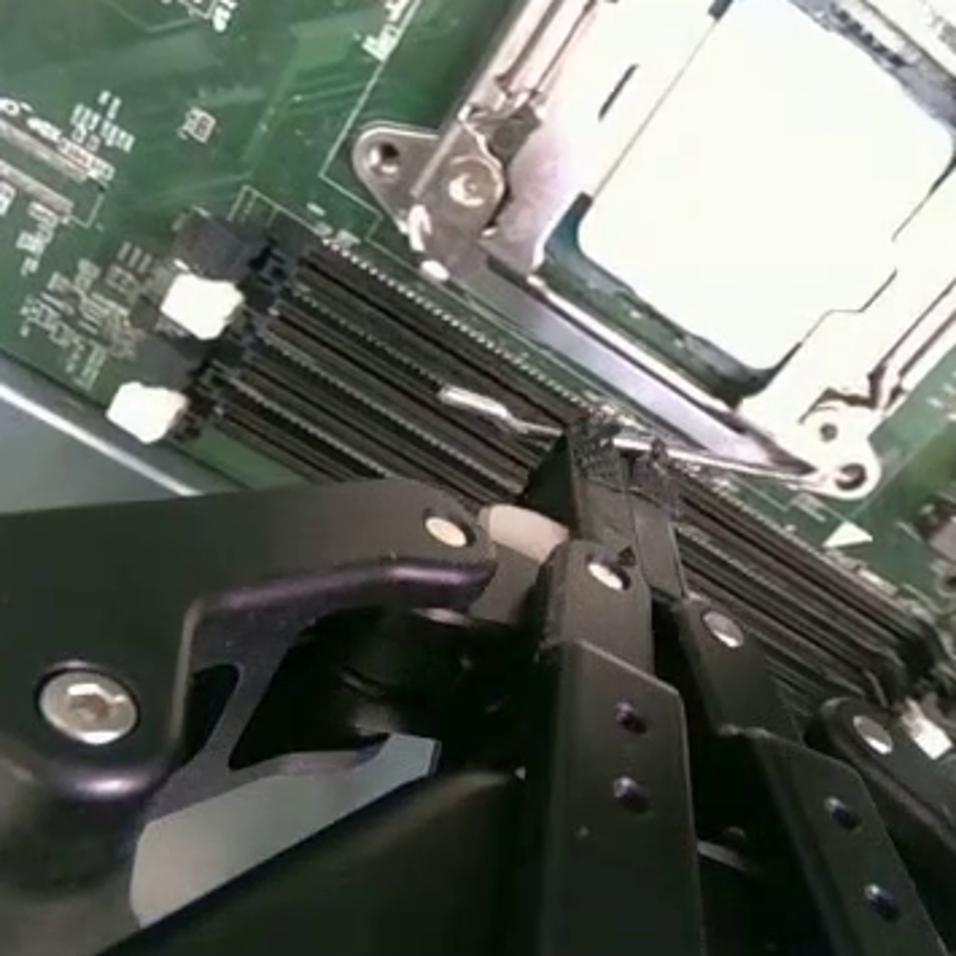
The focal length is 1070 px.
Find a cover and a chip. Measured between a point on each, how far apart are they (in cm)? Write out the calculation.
Cover: pixel (478, 160), depth ≈ 15.3 cm
Chip: pixel (771, 176), depth ≈ 15.1 cm
Difference in the image plane ≈ 4.2 cm
Depth difference = 15.3 - 15.1 = 0.2 cm
Distance = sqrt(difference in the image plane^2 + depth difference^2) = sqrt(4.2^2 + 0.2^2) = 4.2 cm
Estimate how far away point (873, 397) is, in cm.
17.2
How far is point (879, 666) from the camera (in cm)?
20.4
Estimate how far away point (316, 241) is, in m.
0.16
